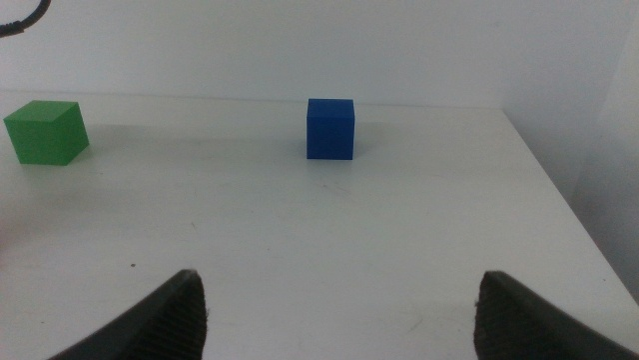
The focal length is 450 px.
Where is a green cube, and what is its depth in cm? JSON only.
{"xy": [45, 130], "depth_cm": 45.6}
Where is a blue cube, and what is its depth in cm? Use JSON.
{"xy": [331, 127], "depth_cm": 47.2}
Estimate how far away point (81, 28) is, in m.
0.616
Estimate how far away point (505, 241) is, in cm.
37.9
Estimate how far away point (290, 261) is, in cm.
35.3
